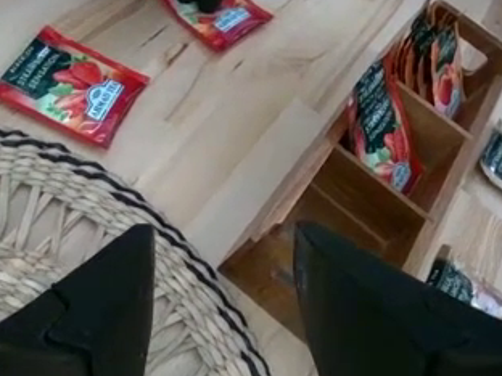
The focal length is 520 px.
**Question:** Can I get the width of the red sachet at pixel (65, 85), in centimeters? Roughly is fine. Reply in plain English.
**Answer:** A grasp on the red sachet at pixel (65, 85) requires a jaw opening of about 7 centimeters.

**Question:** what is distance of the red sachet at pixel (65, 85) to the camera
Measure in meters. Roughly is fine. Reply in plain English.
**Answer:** The red sachet at pixel (65, 85) appears at a camera distance of 0.31 meters.

